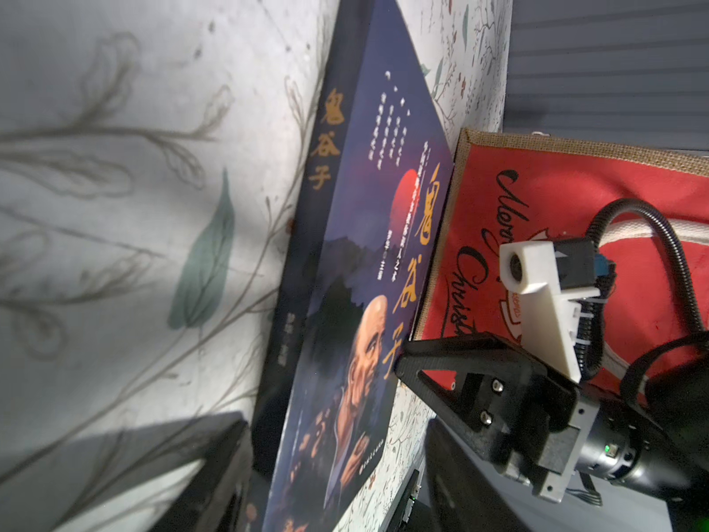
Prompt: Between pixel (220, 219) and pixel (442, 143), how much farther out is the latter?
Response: 121 mm

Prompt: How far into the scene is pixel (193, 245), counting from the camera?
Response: 64 mm

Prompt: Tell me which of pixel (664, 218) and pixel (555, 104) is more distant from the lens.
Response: pixel (555, 104)

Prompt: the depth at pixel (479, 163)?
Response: 299 mm

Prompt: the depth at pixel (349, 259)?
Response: 111 mm

